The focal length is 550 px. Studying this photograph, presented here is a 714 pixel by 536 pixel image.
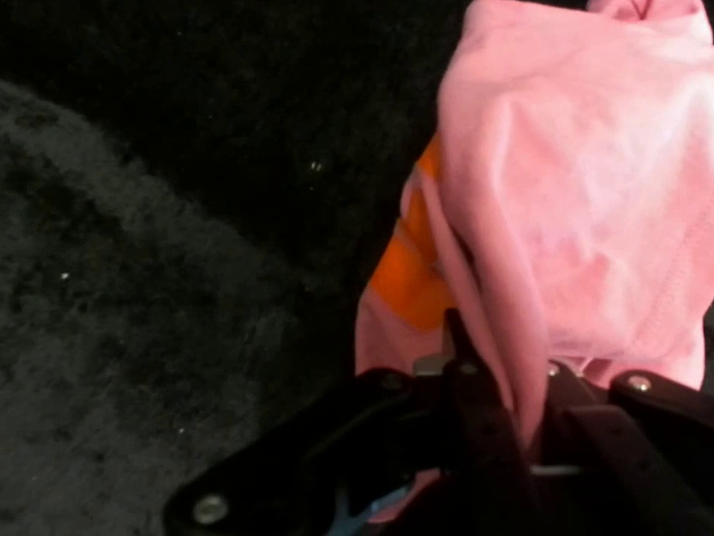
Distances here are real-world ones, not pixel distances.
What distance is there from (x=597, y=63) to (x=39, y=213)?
0.606ft

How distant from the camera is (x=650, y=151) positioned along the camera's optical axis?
149 mm

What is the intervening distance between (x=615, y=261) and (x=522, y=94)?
5.3cm

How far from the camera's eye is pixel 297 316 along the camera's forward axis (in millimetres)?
216

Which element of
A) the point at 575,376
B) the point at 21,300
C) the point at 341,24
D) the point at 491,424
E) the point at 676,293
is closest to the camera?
the point at 491,424

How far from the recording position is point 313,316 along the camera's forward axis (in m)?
0.22

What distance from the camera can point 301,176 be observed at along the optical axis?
21.5 cm

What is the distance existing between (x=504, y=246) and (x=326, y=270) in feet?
0.32

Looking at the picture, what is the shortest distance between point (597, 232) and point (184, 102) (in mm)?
149

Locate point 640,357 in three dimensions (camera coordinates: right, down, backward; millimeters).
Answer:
(82, 26, -156)

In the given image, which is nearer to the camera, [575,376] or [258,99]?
[575,376]

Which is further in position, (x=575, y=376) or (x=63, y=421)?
(x=63, y=421)

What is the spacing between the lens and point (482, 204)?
13.5 centimetres

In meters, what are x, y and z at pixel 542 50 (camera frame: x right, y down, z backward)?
(0.053, -0.062, -0.155)

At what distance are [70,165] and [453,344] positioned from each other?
0.477ft

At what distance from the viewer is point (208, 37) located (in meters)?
0.20

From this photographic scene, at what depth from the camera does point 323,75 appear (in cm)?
21.6

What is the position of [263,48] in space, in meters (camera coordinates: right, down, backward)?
(-0.035, -0.084, -0.210)

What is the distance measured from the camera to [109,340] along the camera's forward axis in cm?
19.8

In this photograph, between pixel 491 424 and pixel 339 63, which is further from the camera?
pixel 339 63

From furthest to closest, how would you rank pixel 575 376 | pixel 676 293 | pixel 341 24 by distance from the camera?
pixel 341 24
pixel 676 293
pixel 575 376

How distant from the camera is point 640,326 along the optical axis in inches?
6.04

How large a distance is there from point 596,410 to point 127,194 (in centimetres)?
16.8
